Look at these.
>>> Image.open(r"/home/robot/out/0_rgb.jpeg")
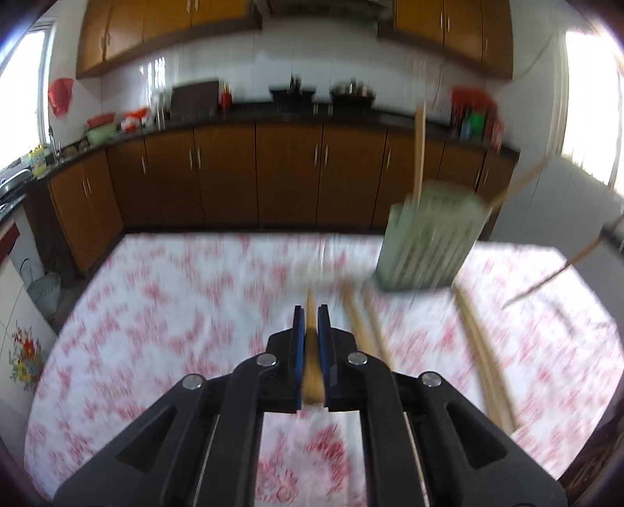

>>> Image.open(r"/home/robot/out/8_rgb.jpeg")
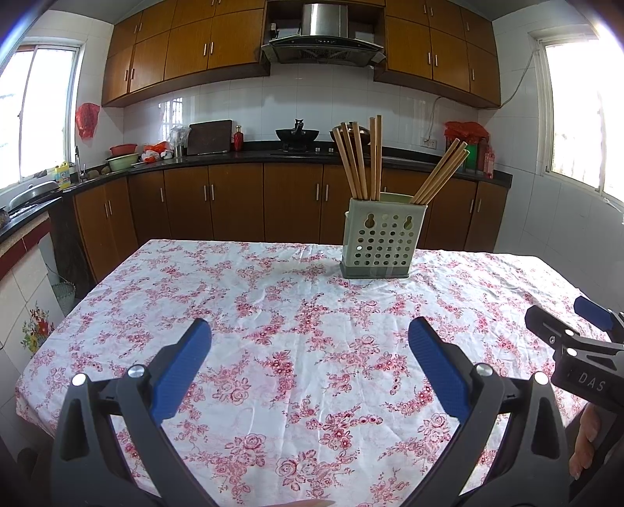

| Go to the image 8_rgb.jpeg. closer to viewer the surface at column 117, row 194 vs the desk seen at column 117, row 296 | desk seen at column 117, row 296 |
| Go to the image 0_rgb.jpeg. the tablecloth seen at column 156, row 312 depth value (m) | 0.26 |
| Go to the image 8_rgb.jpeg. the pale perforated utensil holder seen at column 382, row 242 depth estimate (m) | 0.39 |
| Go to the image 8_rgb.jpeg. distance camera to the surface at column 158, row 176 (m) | 1.41 |
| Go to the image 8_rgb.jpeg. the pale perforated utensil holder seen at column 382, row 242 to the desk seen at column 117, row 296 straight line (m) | 0.47 |
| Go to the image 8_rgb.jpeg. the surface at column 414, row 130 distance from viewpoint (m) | 1.78 |
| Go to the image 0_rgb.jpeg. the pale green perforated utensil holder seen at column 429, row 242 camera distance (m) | 0.27 |
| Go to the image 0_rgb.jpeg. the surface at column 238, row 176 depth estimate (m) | 1.34 |
